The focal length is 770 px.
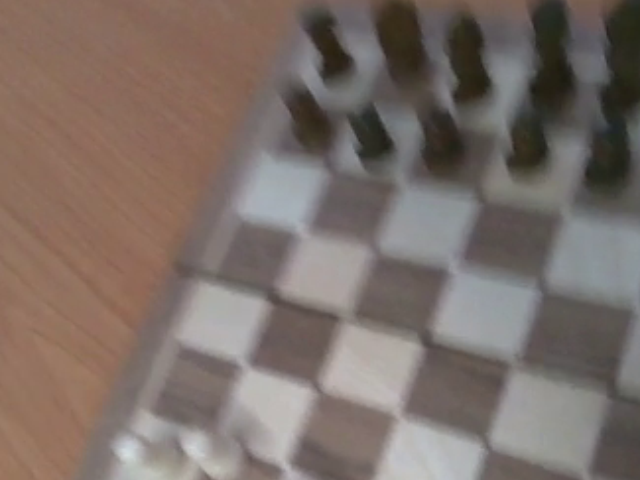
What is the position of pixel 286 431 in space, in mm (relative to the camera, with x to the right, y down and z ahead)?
(-12, 68, 268)

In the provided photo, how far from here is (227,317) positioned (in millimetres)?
296

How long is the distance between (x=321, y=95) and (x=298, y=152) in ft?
0.095

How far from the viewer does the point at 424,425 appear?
25.6 cm

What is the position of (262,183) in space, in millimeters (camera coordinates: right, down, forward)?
(-24, -23, 322)

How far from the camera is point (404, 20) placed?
300 millimetres

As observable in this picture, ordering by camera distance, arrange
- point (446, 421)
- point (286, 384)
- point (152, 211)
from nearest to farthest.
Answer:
point (446, 421) < point (286, 384) < point (152, 211)

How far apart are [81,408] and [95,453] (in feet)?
0.148

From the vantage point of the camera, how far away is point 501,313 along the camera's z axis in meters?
0.267

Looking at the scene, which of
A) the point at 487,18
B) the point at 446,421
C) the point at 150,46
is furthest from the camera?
the point at 150,46

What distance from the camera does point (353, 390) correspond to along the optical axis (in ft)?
0.880

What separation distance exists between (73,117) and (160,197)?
83 millimetres

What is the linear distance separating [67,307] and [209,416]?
0.366 feet

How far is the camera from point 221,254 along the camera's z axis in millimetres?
311

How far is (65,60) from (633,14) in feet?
0.988

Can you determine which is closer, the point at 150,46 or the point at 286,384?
the point at 286,384

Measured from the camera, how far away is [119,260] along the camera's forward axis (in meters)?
0.357

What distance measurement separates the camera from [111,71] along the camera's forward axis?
417 mm

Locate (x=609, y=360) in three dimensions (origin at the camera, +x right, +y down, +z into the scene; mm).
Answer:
(92, 39, 250)

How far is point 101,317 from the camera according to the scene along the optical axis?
34.4 centimetres

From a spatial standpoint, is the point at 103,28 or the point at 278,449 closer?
the point at 278,449

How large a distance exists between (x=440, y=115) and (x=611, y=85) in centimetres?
5.9

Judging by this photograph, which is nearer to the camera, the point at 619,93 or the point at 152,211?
the point at 619,93
